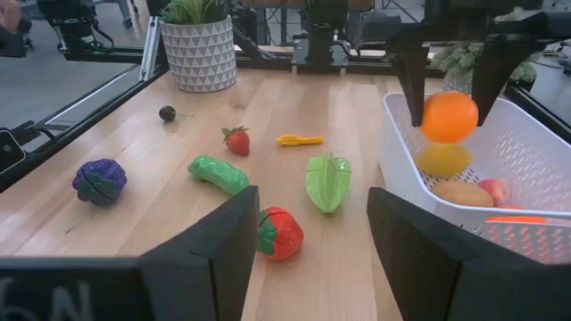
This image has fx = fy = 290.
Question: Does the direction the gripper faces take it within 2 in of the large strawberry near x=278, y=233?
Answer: No

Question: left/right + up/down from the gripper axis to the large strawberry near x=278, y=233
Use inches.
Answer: The in-plane displacement from the gripper axis to the large strawberry near x=278, y=233 amounts to 0.6 in left and 3.5 in down.

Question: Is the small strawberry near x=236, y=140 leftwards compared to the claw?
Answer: Yes

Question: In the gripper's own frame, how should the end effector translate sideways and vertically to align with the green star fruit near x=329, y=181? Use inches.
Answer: The sideways and vertical offset from the gripper's axis to the green star fruit near x=329, y=181 is 1.4 in right and 2.9 in down.

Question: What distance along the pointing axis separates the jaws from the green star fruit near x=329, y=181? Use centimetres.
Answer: In the pointing direction, the distance still to close between the jaws and the green star fruit near x=329, y=181 is 18.1 cm.

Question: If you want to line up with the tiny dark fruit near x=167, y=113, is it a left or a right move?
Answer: To center on the tiny dark fruit near x=167, y=113, the arm must translate left.

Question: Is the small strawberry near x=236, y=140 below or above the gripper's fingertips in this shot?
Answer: In the shot, the small strawberry near x=236, y=140 is above the gripper's fingertips.

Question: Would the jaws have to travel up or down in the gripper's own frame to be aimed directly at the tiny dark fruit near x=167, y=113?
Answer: For pointing at the tiny dark fruit near x=167, y=113, the required vertical shift in the tool frame is down.

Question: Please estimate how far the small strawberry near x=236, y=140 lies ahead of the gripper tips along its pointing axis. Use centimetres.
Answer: Looking down the gripper's axis, the fingertips are behind the small strawberry near x=236, y=140 by 27.5 cm.

